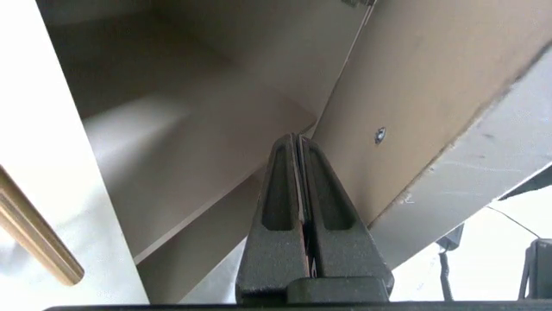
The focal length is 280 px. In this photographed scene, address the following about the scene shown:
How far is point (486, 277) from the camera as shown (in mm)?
813
